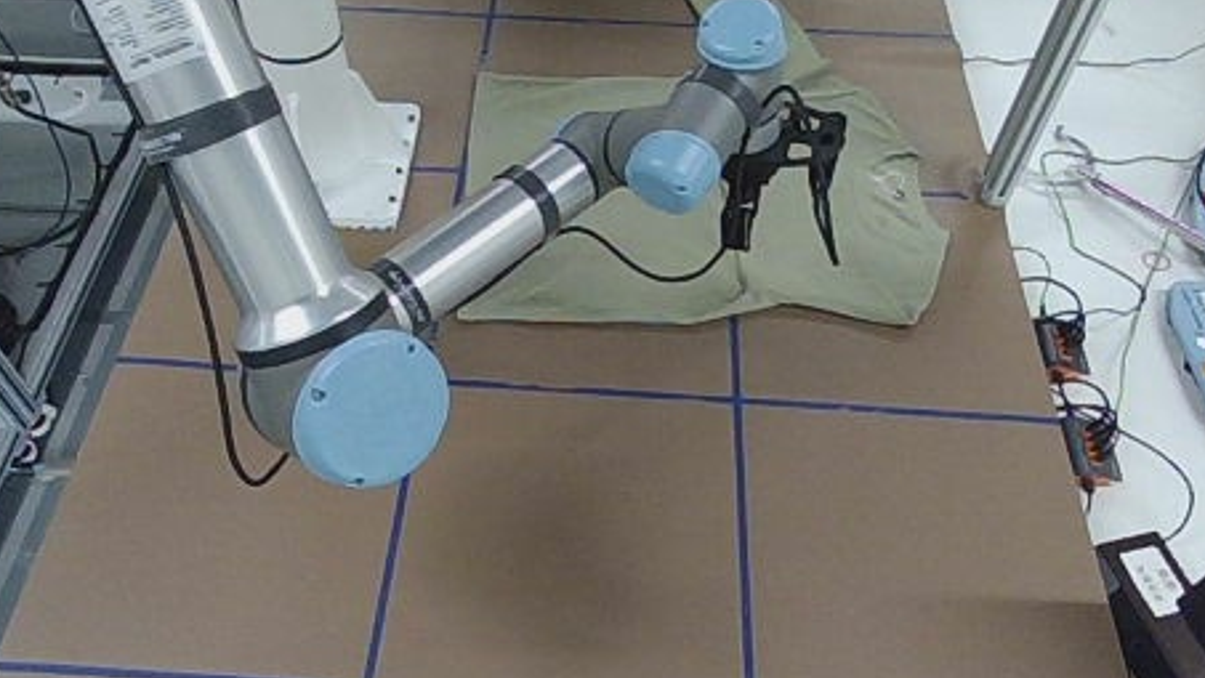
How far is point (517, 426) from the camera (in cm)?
121.6
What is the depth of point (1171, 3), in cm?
193.7
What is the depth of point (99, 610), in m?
1.073
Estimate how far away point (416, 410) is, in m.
0.710
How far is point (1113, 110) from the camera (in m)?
1.738
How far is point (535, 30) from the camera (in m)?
1.695
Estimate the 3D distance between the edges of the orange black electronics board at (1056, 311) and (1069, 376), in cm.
9.2
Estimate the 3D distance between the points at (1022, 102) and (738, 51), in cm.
65.2
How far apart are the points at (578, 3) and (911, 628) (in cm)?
122.0
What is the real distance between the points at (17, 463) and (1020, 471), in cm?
195.0
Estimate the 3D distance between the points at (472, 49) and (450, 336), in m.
0.626
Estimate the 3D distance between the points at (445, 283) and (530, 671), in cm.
42.2
